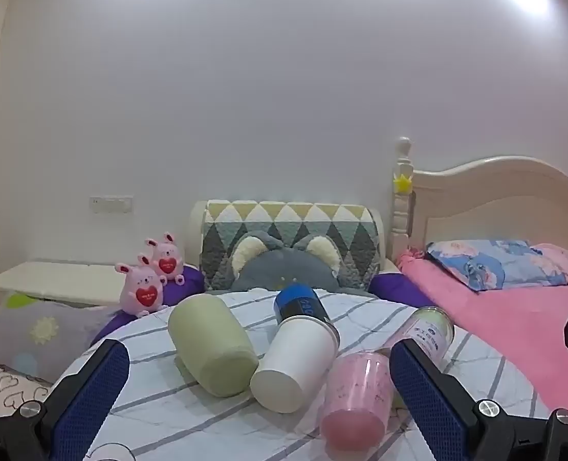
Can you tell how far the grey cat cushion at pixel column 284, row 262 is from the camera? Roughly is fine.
Roughly 100 centimeters from the viewpoint.
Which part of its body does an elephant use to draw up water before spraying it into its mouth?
An elephant uses its trunk to draw up water.
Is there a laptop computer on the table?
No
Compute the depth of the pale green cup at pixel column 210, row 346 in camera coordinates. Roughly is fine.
It's roughly 27 centimeters from the lens.
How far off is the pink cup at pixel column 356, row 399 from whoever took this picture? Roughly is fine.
The pink cup at pixel column 356, row 399 sits about 21 centimeters away.
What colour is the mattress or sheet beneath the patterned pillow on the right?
Pink
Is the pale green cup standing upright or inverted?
Inverted
